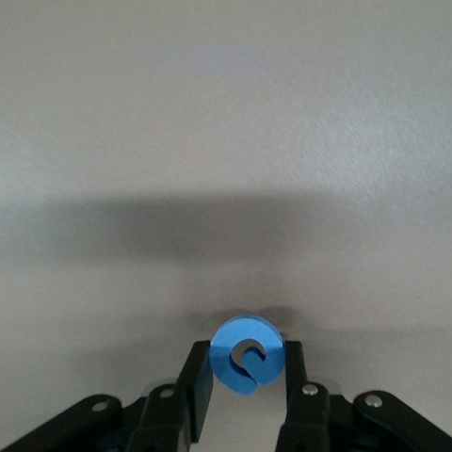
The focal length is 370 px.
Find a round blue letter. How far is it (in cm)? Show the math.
Position in the image: (227, 363)
Edges: (225, 322), (269, 384)
Apparent span = √((269 − 225)² + (384 − 322)²) = 76 px
Physical span ≈ 3.1 cm
Depth = focal length × physical span ÷ apparent span = 370 × 3.1 ÷ 76 = 15.1 cm
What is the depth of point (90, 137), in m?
0.156
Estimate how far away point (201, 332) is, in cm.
16.4
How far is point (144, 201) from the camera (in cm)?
15.8
